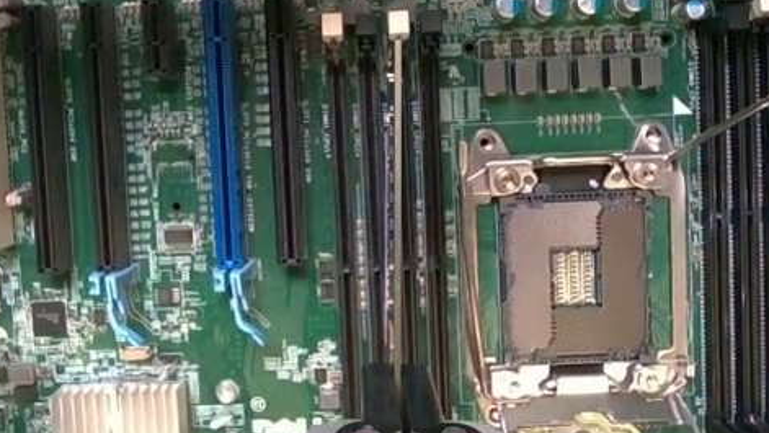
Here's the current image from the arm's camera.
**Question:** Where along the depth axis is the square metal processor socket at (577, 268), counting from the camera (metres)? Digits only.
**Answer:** 0.219

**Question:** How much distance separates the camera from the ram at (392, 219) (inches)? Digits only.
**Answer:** 8.6

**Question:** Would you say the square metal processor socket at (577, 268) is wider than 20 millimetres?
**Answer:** Yep.

